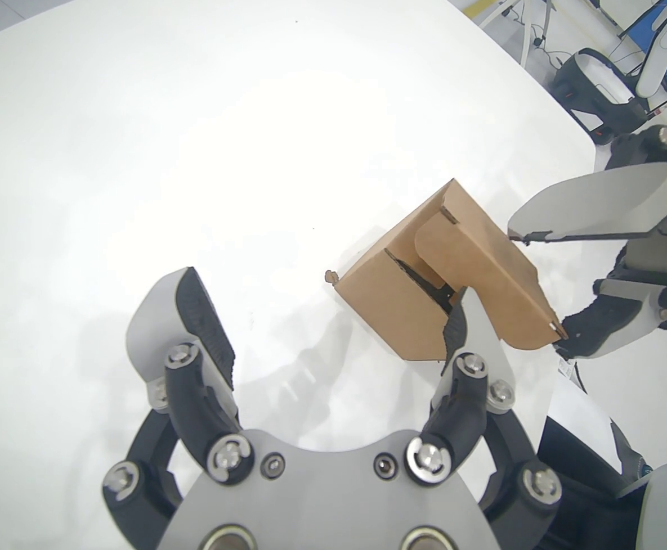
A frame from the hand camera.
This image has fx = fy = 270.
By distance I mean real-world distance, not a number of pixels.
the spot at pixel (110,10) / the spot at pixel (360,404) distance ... 0.40 metres
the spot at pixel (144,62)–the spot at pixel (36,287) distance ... 0.20 metres
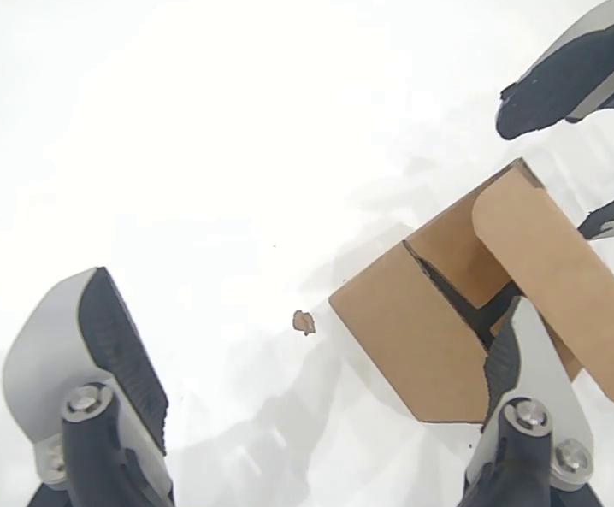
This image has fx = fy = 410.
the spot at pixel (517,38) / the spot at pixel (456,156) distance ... 0.17 metres
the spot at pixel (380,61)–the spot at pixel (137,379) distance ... 0.29 metres
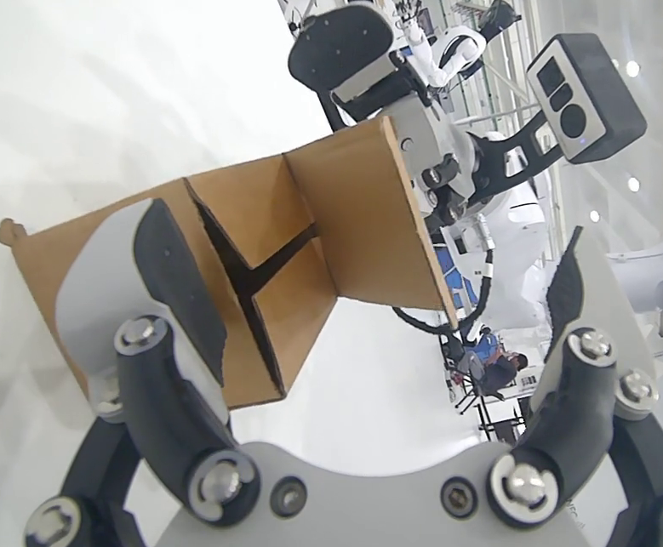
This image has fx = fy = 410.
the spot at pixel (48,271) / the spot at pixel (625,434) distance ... 0.18 metres
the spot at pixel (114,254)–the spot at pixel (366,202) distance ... 0.12 metres
